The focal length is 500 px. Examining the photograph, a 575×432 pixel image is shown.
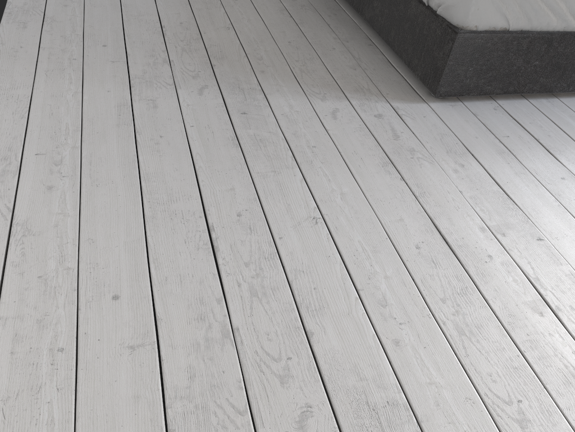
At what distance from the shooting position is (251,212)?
4.92ft

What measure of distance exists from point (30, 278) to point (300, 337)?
2.24 ft

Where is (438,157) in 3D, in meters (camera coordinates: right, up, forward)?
(0.56, 0.21, 1.85)

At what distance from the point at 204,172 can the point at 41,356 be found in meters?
0.74

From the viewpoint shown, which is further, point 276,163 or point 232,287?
point 276,163

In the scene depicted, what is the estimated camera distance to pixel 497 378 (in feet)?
3.88

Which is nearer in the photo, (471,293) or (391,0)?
(471,293)

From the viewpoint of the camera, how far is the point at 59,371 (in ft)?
3.49

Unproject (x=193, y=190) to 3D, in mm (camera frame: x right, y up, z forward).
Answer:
(-292, 74, 1545)

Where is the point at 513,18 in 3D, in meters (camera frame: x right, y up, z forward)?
(0.89, 0.77, 1.96)

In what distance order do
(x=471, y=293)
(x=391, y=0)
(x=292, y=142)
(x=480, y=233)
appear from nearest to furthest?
(x=471, y=293), (x=480, y=233), (x=292, y=142), (x=391, y=0)

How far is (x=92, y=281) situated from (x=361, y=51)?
177 cm

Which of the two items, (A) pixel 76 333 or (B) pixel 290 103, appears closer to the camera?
(A) pixel 76 333

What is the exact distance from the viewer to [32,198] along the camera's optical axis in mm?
1431

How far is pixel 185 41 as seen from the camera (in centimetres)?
230

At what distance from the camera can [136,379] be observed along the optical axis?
107 cm

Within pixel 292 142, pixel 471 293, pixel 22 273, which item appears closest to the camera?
pixel 22 273

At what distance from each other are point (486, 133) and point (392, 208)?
70 centimetres

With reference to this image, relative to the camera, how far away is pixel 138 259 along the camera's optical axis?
1317 mm

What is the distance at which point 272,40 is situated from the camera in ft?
7.92

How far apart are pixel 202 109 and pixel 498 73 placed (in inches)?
49.5

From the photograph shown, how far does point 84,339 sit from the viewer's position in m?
1.12

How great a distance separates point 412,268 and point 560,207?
0.68m
